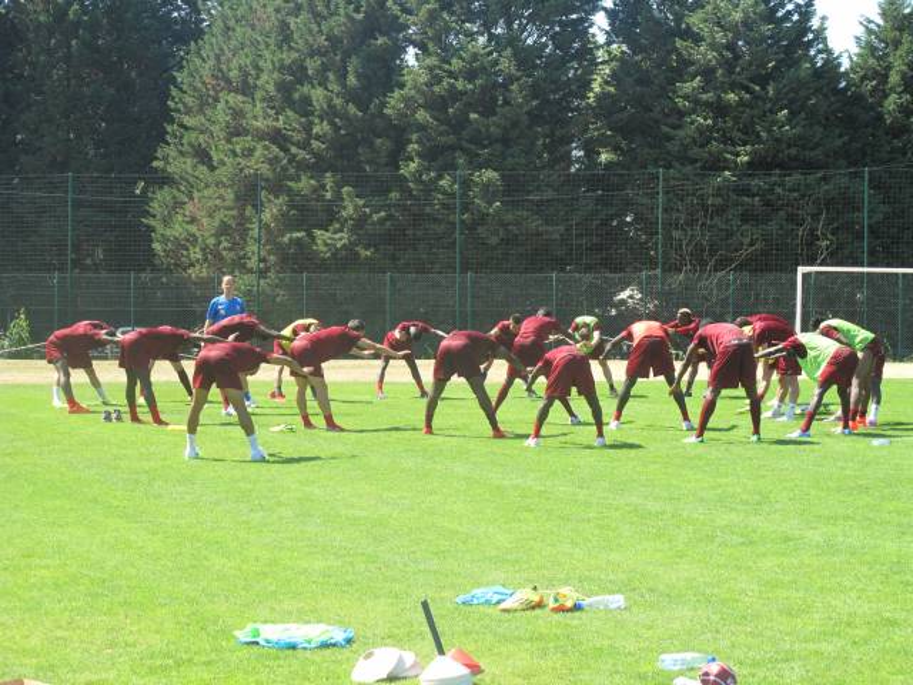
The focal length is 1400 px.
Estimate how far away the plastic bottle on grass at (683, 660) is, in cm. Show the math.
Endpoints: (657, 664), (716, 659)
Actual span ≈ 33.0 cm
Span in the image = √((716 − 657)² + (664 − 659)²) = 59 px
Depth = focal length × actual span / span in the image = 1400 × 33.0 / 59 = 783.1 cm
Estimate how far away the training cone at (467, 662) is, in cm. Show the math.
Endpoints: (451, 649), (481, 672)
Actual span ≈ 20.8 cm
Span in the image = √((481 − 451)² + (672 − 649)²) = 38 px
Depth = focal length × actual span / span in the image = 1400 × 20.8 / 38 = 766.3 cm
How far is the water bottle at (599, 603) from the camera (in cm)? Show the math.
Endpoints: (577, 602), (626, 603)
Actual span ≈ 32.6 cm
Span in the image = √((626 − 577)² + (603 − 602)²) = 49 px
Depth = focal length × actual span / span in the image = 1400 × 32.6 / 49 = 931.4 cm
